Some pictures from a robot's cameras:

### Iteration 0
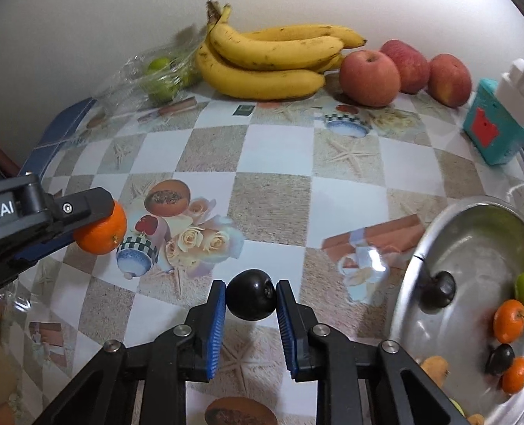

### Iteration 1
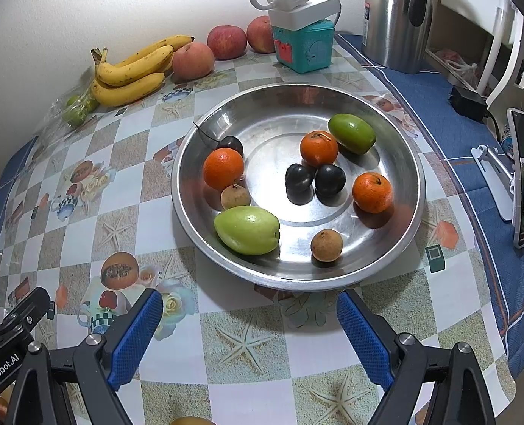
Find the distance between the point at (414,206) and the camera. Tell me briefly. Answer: About 6.6 in from the camera.
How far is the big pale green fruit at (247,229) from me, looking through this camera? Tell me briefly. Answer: Maybe 6.7 in.
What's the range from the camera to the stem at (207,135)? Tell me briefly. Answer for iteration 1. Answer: I'd estimate 9.4 in.
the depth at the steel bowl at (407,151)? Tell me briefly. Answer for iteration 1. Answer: It's 7.6 in away.
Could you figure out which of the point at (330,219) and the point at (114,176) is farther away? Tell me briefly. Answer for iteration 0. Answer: I'd go with the point at (114,176).
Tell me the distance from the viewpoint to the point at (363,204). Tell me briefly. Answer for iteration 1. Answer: It's roughly 7.4 in from the lens.
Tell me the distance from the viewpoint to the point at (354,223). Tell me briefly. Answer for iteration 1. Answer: 7.8 in from the camera.
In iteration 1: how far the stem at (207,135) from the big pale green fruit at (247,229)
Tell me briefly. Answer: approx 5.0 in
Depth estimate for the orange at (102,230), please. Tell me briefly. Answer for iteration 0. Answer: Looks like 4.5 in.
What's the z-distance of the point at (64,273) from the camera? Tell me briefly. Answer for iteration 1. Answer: Estimated at 8.2 in.
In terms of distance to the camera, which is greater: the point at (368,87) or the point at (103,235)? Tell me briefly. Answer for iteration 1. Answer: The point at (368,87) is further.
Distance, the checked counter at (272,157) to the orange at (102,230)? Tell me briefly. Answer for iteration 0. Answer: The distance is about 6.1 in.
